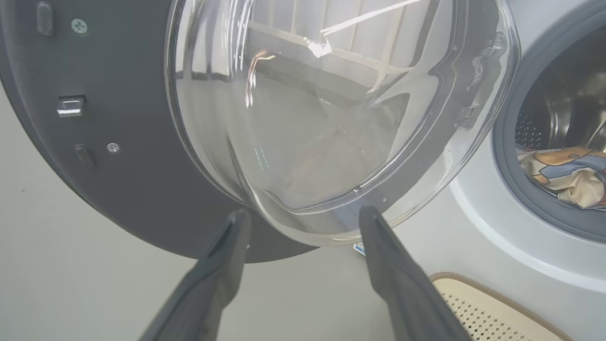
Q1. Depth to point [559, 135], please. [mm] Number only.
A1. 564

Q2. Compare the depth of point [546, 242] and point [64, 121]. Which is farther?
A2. point [546, 242]

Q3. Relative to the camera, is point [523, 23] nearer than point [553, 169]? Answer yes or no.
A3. Yes

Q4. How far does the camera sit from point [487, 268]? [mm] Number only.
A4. 466

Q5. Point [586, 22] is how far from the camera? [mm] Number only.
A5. 287

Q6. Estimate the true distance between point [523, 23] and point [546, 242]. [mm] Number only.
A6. 326

